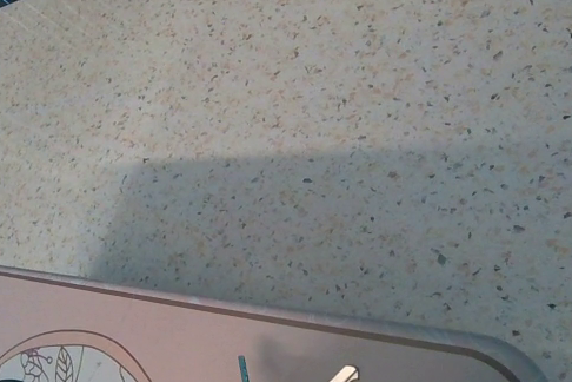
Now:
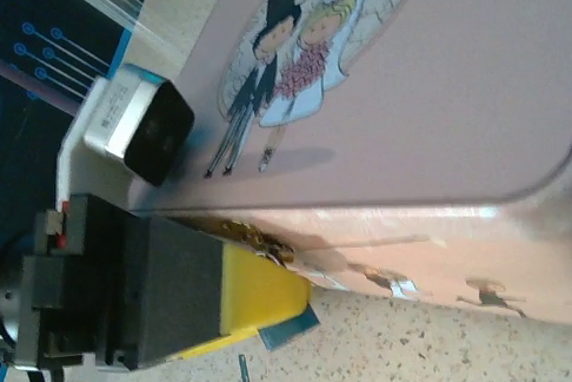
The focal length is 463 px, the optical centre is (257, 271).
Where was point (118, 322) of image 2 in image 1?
out of view
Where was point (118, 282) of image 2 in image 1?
out of view
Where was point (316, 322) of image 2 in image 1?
out of view
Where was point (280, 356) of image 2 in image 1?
out of view
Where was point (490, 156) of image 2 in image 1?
out of view
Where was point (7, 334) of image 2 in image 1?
out of view
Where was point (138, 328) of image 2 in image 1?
out of view
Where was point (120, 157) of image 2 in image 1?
out of view
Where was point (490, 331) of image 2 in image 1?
out of view
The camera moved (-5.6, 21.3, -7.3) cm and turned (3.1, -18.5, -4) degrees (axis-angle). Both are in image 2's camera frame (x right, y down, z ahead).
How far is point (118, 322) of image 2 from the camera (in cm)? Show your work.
Same point in image 1: out of view, so can't triangulate
Depth ≈ 18.5 cm
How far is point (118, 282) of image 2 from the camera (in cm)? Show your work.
Same point in image 1: out of view, so can't triangulate
Depth ≈ 18.6 cm
